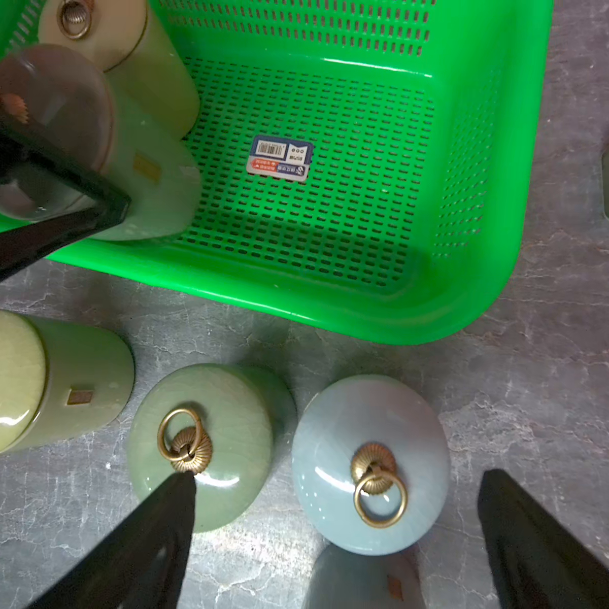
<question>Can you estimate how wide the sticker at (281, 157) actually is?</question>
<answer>around 3.4 cm</answer>
